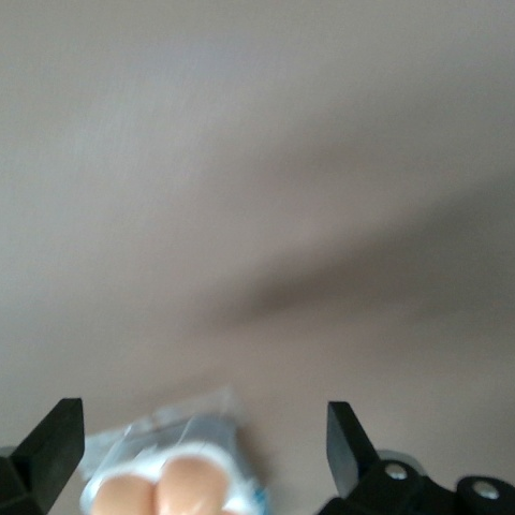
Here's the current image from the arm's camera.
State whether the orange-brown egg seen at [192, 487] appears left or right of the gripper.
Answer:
left
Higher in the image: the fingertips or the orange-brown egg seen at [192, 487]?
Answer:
the fingertips
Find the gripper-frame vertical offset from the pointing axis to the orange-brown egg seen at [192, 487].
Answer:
down by 8.1 centimeters
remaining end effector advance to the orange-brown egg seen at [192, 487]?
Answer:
roughly 6.6 centimeters
